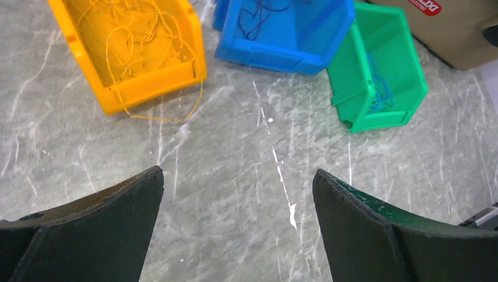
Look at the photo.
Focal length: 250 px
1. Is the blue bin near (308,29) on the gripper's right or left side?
right
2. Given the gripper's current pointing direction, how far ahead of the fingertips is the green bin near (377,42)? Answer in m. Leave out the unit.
0.330
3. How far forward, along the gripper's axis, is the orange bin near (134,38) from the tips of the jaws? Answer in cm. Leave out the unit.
21.3
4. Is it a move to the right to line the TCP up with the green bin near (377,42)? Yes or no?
yes
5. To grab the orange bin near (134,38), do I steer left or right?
left
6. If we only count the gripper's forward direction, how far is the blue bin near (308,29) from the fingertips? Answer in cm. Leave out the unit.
28.6
